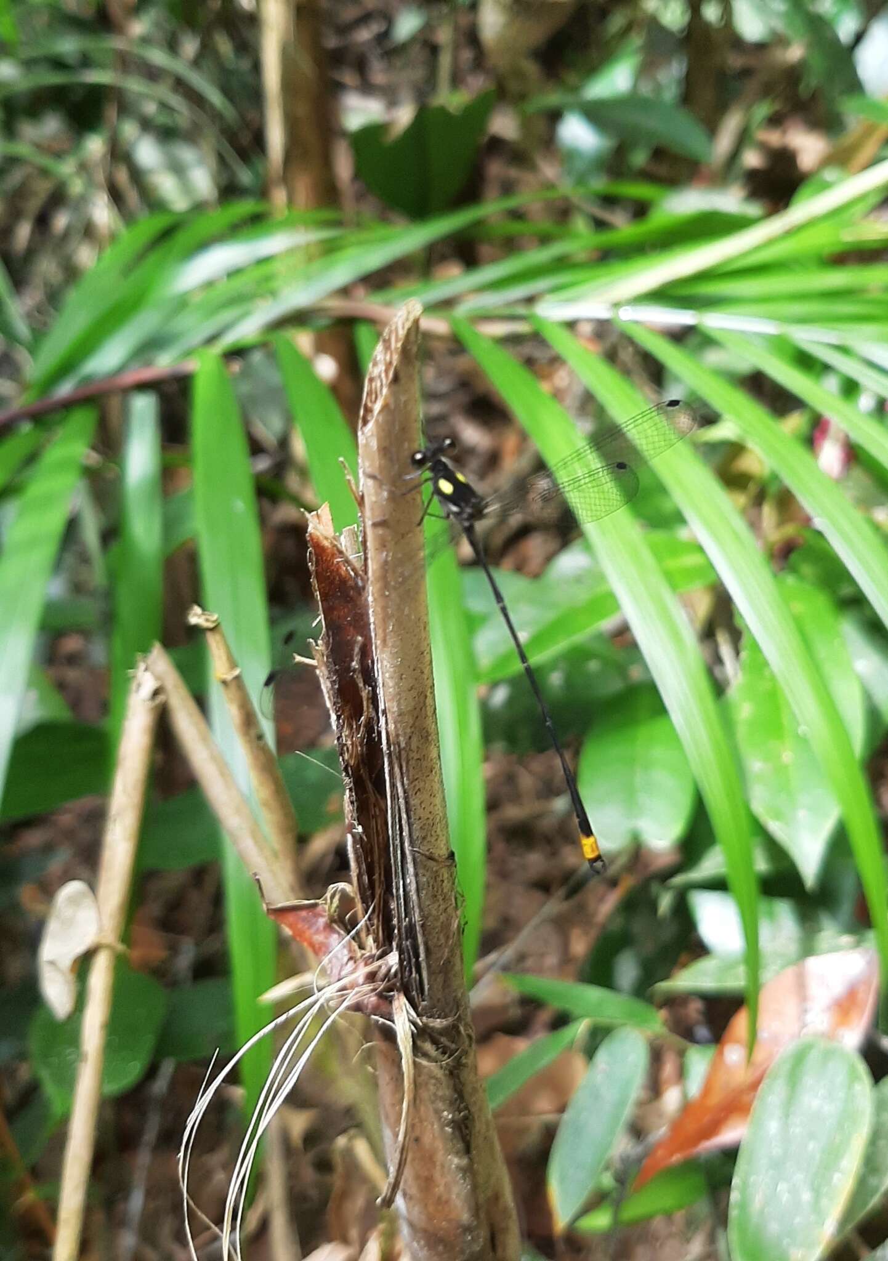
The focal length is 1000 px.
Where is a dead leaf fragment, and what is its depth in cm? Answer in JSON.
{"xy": [779, 1024], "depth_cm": 14.2}
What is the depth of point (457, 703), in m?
0.125
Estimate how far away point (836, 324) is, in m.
0.153
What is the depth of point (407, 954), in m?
0.081
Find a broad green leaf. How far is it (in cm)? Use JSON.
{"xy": [252, 661], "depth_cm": 12.6}
